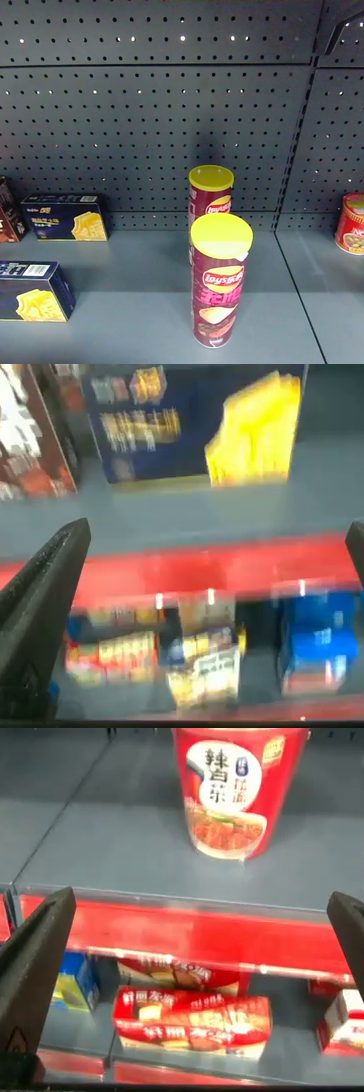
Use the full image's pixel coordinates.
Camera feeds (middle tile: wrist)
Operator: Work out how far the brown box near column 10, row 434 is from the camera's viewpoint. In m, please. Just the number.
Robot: 0.248
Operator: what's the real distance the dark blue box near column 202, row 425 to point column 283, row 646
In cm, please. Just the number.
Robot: 39.8
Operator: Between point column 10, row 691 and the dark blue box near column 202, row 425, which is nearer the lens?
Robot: point column 10, row 691
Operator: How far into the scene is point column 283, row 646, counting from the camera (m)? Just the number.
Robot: 0.523
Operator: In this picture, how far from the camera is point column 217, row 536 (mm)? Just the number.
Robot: 250
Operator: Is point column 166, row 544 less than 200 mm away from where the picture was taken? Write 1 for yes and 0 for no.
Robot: 0
